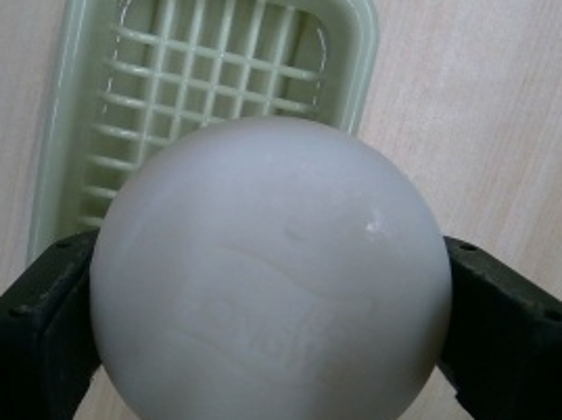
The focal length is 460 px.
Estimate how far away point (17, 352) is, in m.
0.066
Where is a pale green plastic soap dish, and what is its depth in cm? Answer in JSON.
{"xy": [191, 55], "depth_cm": 13.5}
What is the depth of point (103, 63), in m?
0.130
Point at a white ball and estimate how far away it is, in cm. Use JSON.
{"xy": [270, 270], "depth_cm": 7.1}
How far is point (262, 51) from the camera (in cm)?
13.6
